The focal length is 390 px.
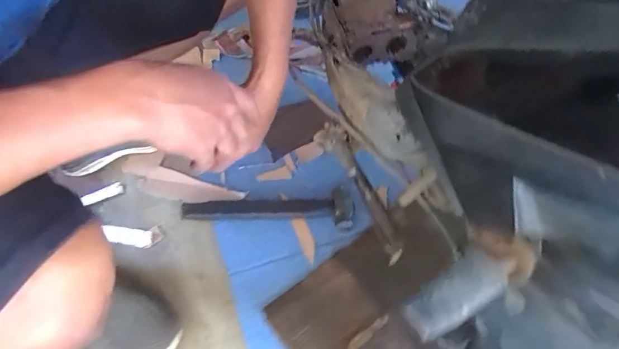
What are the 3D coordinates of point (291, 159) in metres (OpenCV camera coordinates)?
(-0.038, -0.031, 0.832)

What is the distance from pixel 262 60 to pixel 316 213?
1.191 feet

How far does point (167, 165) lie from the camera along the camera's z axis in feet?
2.610

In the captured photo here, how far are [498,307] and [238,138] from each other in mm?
296

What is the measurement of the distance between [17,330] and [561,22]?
383 mm

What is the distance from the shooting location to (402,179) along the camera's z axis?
52.0 cm

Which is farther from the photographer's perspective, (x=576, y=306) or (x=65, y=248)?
(x=576, y=306)

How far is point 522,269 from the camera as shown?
294 mm

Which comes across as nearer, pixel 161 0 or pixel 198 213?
pixel 161 0

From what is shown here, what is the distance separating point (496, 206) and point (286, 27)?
29.8 cm

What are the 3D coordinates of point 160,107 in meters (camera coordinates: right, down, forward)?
(-0.110, -0.049, 0.290)

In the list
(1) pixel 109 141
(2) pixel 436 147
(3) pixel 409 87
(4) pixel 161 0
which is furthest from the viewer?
(4) pixel 161 0

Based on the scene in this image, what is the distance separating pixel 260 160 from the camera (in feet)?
2.690

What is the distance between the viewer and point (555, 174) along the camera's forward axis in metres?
0.251

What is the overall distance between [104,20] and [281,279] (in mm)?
483

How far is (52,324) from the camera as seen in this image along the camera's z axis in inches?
9.54

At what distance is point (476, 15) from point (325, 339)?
481 mm

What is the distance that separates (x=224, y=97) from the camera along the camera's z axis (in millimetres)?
346

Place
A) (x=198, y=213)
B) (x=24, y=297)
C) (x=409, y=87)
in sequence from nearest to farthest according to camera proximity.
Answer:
1. (x=24, y=297)
2. (x=409, y=87)
3. (x=198, y=213)

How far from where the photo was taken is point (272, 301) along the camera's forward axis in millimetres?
631

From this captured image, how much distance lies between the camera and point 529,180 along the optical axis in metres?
0.266

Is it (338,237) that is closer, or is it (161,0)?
(161,0)

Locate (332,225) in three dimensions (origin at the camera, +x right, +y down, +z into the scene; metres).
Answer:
(0.042, 0.093, 0.725)
